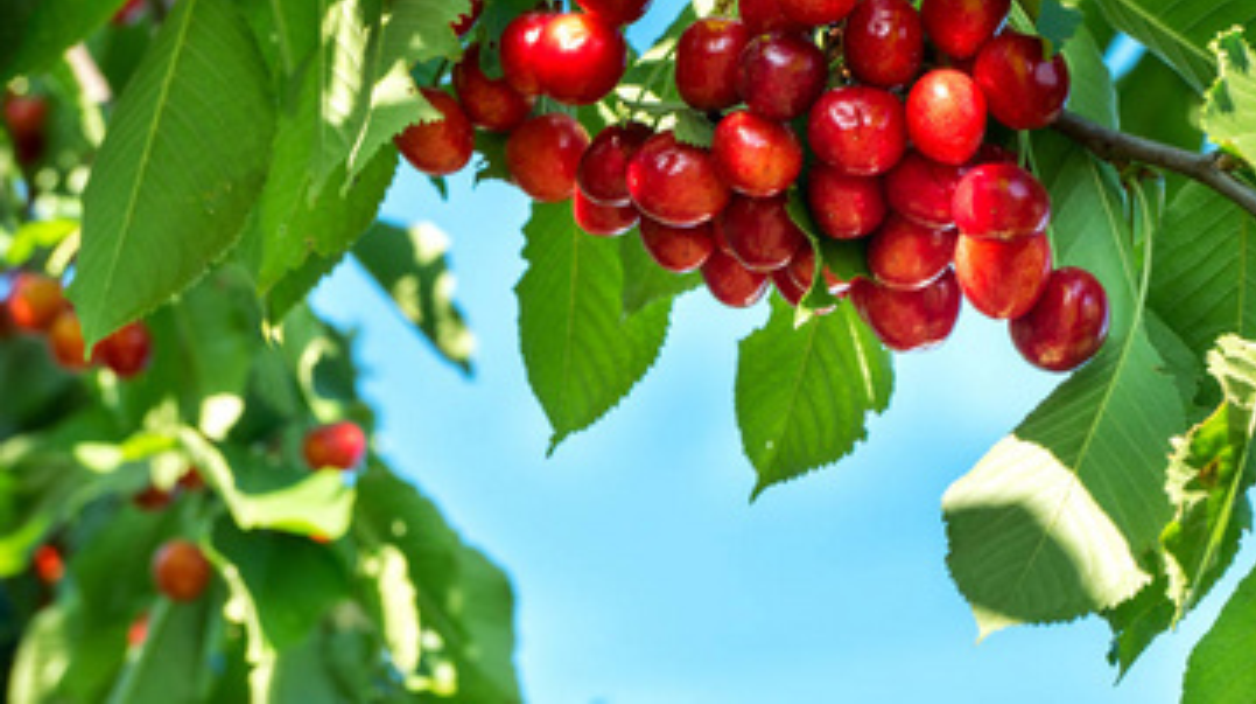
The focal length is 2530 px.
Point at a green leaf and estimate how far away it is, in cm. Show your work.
Pixel: (173, 166)
Opposite edges: (96, 341), (236, 12)
Size in pixels = sqrt((236 - 96)^2 + (341 - 12)^2) = 358 px
Physical size ≈ 8.1 cm
Distance = focal length * physical size / size in pixels = 2530 * 8.1 / 358 = 57.2 cm
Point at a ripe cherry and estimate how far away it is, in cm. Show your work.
Pixel: (1065, 320)
Opposite edges: (1033, 362), (1096, 278)
Size in pixels = sqrt((1096 - 1033)^2 + (362 - 278)^2) = 105 px
Physical size ≈ 2.1 cm
Distance = focal length * physical size / size in pixels = 2530 * 2.1 / 105 = 50.6 cm
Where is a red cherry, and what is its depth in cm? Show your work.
Pixel: (907, 313)
Opposite edges: (855, 306), (956, 313)
Size in pixels = sqrt((956 - 855)^2 + (313 - 306)^2) = 101 px
Physical size ≈ 2.1 cm
Distance = focal length * physical size / size in pixels = 2530 * 2.1 / 101 = 52.6 cm
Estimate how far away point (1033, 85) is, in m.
0.496
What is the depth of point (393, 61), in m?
0.521
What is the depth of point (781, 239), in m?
0.506
